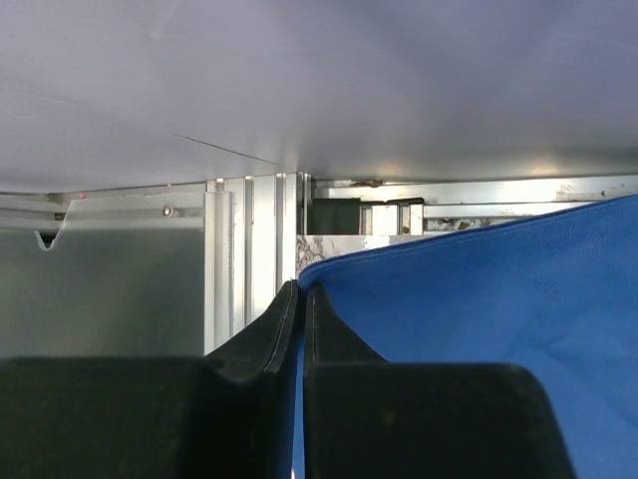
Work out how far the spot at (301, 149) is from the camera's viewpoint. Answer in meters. 0.23m
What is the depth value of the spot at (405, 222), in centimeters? 30cm
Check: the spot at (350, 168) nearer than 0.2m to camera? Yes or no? no
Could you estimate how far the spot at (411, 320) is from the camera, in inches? 6in
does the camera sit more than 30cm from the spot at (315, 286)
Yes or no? no
